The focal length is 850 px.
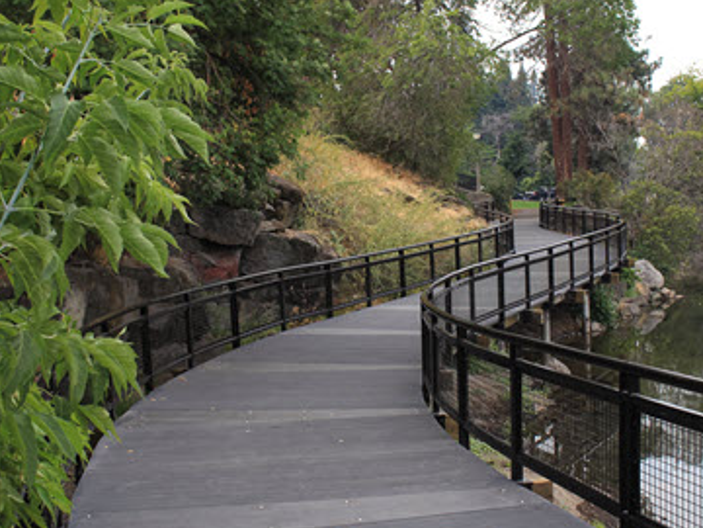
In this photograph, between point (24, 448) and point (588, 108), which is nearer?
point (24, 448)

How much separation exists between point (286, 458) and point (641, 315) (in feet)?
92.0

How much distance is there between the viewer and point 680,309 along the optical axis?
3446 centimetres

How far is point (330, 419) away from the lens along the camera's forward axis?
7852 mm

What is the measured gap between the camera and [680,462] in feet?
15.9

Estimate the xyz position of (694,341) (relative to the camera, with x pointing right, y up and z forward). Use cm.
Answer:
(1174, -264, 2874)

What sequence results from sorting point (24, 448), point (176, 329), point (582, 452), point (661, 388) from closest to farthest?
point (24, 448)
point (582, 452)
point (176, 329)
point (661, 388)

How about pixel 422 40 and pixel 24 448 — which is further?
pixel 422 40

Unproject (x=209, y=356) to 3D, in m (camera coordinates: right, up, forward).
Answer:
(-2.00, -1.31, 11.98)

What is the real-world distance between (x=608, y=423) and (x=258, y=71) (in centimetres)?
1115

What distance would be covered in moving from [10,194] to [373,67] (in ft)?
98.8

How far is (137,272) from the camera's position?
46.3ft

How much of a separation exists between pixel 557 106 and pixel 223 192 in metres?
31.4

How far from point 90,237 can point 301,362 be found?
4.11 metres

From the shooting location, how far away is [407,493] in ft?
18.7

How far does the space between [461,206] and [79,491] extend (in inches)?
1250

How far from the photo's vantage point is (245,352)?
11256mm

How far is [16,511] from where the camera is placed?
2426mm

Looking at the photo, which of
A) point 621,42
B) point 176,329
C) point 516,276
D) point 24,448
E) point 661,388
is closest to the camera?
point 24,448

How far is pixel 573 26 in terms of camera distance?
122ft

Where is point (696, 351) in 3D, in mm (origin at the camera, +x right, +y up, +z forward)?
(11234, -2831, 27340)

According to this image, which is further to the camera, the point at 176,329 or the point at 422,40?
the point at 422,40

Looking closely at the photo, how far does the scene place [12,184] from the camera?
2.19 m
